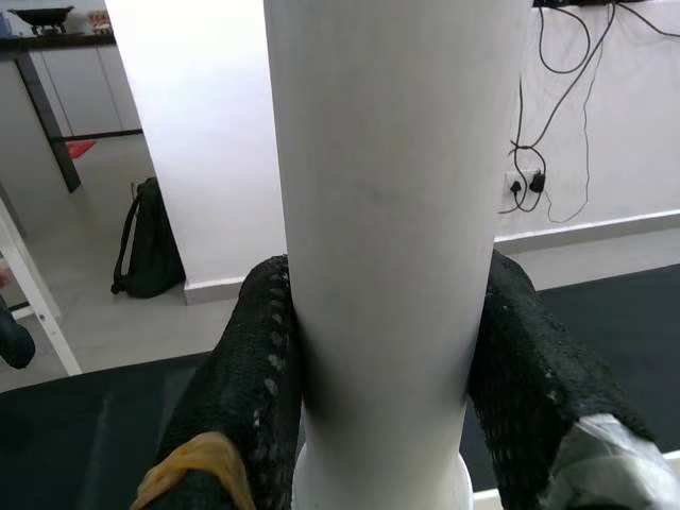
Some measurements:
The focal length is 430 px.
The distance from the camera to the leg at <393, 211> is 6 centimeters.
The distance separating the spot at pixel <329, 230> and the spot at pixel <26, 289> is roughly 119 centimeters.
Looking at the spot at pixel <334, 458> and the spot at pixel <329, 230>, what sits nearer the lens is the spot at pixel <329, 230>.
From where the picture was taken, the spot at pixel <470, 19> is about 5 centimeters away.
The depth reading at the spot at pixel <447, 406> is 8 centimeters.
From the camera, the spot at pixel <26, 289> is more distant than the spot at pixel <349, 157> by 94 centimeters.
